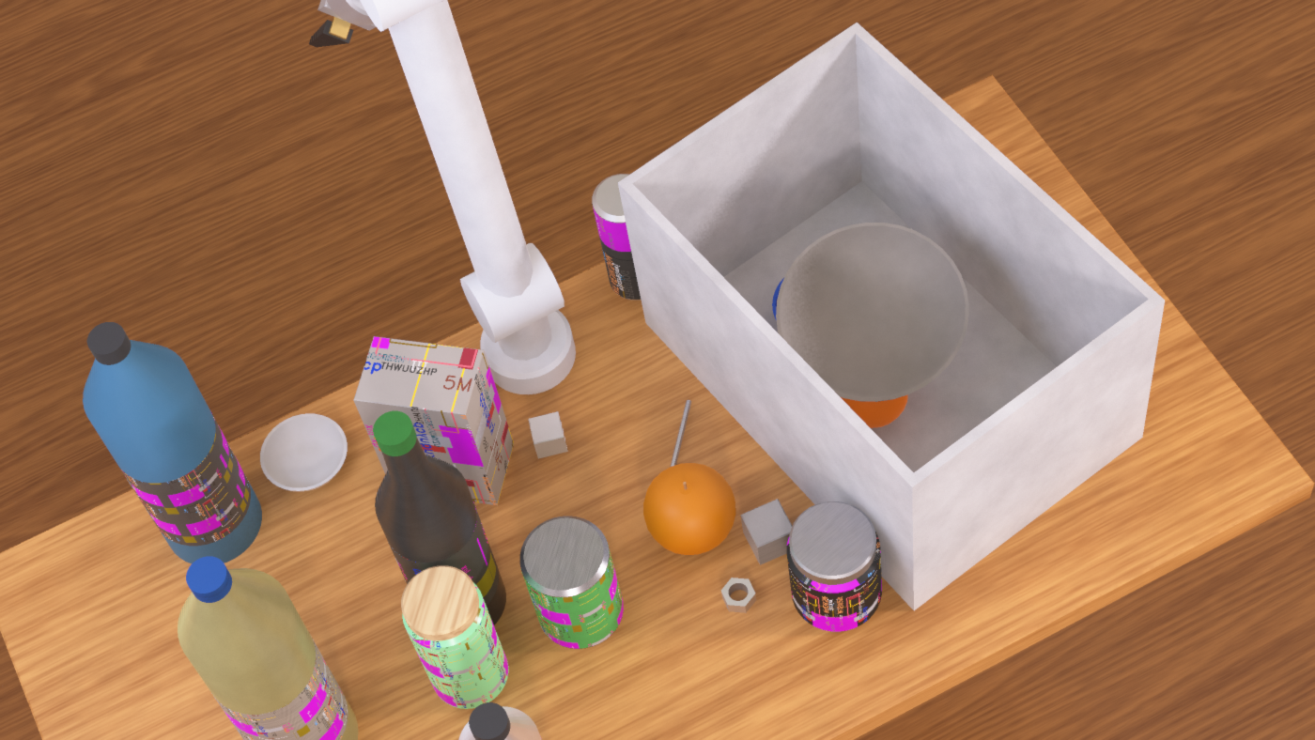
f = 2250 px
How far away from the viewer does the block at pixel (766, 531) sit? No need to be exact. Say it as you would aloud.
six feet

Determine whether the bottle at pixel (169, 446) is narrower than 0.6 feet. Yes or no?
yes

